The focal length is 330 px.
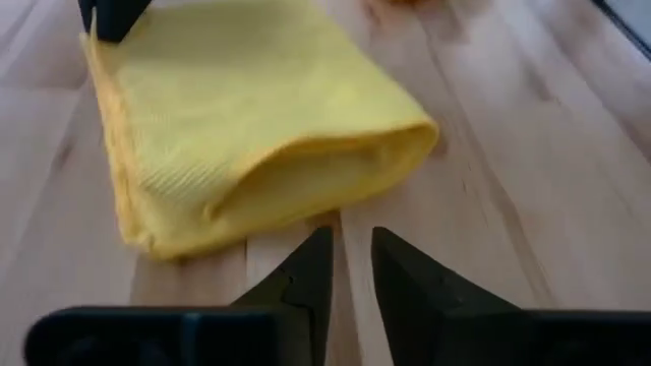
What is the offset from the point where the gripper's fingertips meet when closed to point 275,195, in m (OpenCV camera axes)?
(-0.033, -0.015, 0.032)

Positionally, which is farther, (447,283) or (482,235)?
(482,235)

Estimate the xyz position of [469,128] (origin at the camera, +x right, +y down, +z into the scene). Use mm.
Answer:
(90, -37, 209)

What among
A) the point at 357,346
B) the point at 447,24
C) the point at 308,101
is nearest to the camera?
the point at 357,346

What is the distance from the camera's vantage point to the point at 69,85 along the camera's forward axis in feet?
0.57

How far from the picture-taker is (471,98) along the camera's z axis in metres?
0.23

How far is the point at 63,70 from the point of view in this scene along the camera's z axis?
0.18 meters

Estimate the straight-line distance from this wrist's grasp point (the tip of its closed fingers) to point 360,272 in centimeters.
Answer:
4.2

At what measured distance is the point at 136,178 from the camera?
0.12m

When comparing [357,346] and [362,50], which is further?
[362,50]

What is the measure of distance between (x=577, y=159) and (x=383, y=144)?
0.483 feet

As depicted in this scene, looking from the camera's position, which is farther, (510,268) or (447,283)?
(510,268)

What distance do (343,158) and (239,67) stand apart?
6.9cm

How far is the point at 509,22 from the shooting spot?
0.969ft

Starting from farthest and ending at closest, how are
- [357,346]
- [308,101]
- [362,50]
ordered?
[362,50] > [308,101] > [357,346]

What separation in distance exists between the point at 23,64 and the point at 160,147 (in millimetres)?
123

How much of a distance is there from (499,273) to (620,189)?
11.7 cm

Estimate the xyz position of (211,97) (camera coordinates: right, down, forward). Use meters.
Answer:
(-0.052, -0.040, 0.147)

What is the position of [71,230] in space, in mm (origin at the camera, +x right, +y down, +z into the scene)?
(-106, 18, 135)

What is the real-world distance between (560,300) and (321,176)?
0.13 meters

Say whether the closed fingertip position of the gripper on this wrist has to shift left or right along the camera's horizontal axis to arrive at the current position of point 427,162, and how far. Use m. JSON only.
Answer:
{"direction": "right", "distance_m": 0.047}

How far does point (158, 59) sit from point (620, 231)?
263mm

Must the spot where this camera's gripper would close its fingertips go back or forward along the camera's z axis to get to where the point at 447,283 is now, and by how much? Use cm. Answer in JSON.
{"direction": "back", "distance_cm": 4.2}

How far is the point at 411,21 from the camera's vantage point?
26.7 cm

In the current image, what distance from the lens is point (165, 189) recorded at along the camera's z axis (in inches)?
4.73

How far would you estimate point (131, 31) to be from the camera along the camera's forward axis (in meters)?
0.16

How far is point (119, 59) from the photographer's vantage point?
15.1 centimetres
